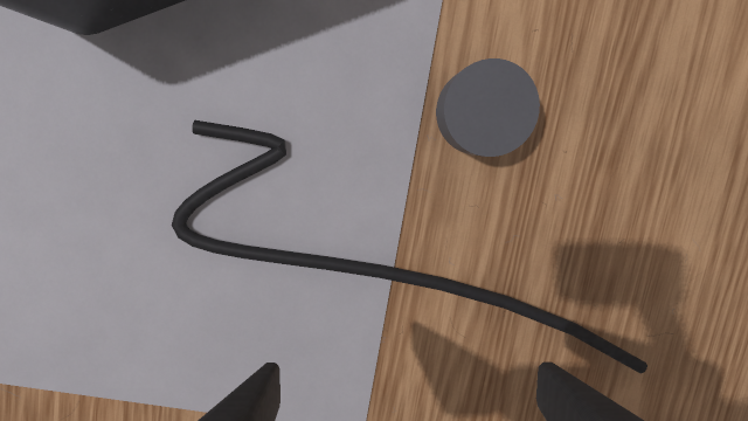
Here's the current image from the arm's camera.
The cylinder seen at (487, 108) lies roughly 11.5 cm from the fingertips.
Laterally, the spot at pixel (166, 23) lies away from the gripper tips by 9.9 cm to the left.
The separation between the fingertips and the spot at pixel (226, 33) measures 16.2 cm.
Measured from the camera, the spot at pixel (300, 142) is 19.8 cm away.
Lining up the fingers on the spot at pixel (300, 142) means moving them 4.2 cm to the left and 6.3 cm up.
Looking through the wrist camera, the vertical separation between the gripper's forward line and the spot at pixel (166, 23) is 11.4 cm up.
